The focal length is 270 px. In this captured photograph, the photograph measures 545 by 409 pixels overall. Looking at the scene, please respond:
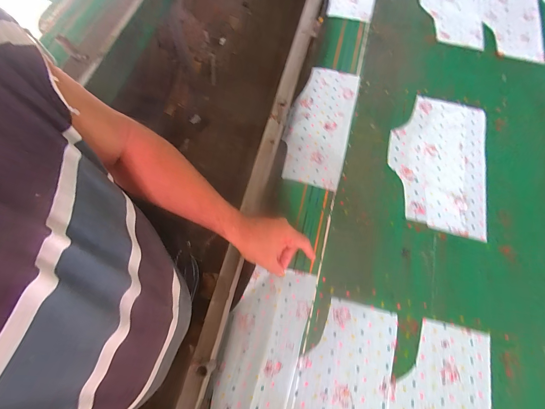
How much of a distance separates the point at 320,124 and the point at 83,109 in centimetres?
48.0

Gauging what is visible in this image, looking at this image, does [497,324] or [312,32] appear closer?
[497,324]

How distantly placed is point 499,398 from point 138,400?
572 mm

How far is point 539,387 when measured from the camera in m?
0.46

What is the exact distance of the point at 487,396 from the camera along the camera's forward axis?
453mm

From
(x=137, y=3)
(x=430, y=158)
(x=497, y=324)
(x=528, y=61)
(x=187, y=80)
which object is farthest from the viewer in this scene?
(x=187, y=80)

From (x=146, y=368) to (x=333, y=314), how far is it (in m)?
0.31

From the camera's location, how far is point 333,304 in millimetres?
498

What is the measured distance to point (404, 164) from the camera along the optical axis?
605 mm

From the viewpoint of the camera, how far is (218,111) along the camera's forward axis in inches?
67.97

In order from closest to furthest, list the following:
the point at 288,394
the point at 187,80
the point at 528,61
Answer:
1. the point at 288,394
2. the point at 528,61
3. the point at 187,80

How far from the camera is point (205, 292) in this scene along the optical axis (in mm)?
1298

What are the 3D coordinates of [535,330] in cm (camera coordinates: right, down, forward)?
(47.7, 22.9, 48.7)

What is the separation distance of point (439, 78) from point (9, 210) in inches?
34.95

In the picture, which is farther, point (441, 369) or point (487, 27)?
point (487, 27)

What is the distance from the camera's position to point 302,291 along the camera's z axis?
0.50 meters

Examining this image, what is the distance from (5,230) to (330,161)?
0.54 meters

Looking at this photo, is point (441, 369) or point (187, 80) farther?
point (187, 80)

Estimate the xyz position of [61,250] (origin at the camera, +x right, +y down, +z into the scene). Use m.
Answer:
(-0.175, 0.038, 0.223)

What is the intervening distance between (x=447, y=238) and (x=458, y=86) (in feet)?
1.44

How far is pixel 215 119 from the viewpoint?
1.74 metres

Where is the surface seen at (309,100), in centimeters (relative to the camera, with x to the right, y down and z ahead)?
(9.1, -25.6, 66.0)

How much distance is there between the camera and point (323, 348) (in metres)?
0.47
